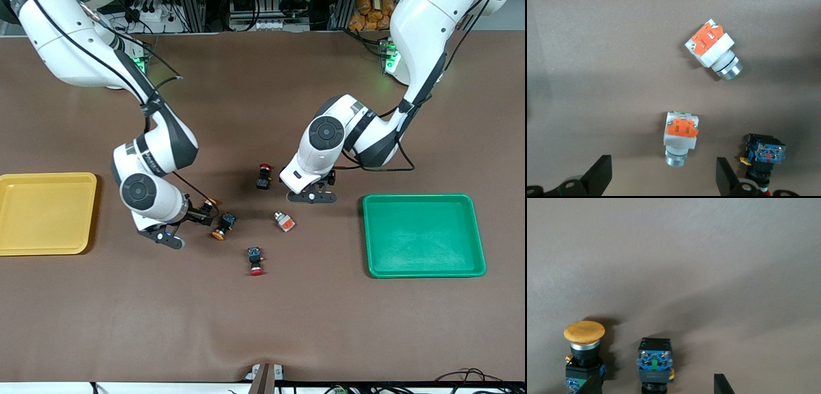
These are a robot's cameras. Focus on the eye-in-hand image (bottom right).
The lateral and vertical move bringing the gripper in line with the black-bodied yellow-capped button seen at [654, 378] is 0.2 inches to the left and 0.8 inches down.
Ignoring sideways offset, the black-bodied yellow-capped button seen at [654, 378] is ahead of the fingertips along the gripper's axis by 1.4 inches.
